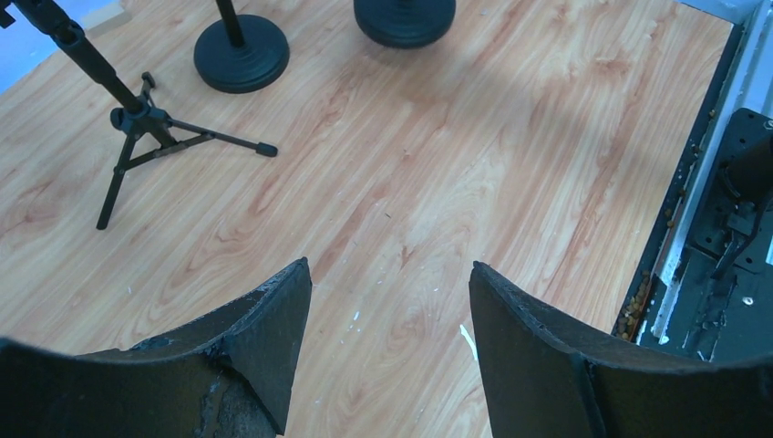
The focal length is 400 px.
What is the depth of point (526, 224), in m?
0.407
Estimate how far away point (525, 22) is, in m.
0.512
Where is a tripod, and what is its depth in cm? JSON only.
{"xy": [140, 119], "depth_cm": 35.9}
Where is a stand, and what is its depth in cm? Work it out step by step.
Position in the image: (240, 58)
Opposite edges: (202, 34), (281, 73)
Span in pixels = sqrt((281 - 202)**2 + (73 - 34)**2) = 88 px
Real span ~ 11.0 cm
Distance = focal length * real span / span in pixels = 400 * 11.0 / 88 = 50.0 cm
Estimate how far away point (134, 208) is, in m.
0.405
